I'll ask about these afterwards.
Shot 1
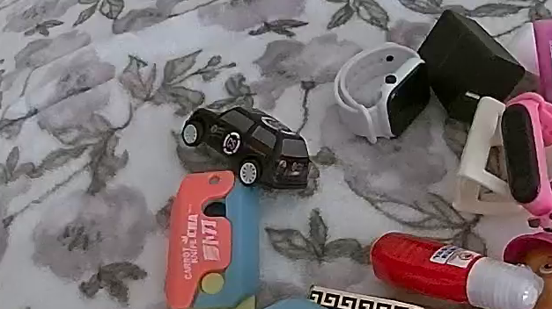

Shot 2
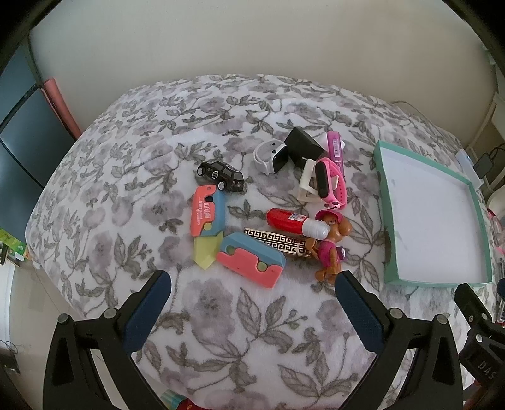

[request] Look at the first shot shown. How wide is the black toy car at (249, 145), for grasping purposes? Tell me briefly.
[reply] The black toy car at (249, 145) measures 3.2 centimetres across.
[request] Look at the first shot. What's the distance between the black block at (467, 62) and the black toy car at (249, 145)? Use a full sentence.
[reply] The black block at (467, 62) and the black toy car at (249, 145) sit about 12.0 centimetres from each other.
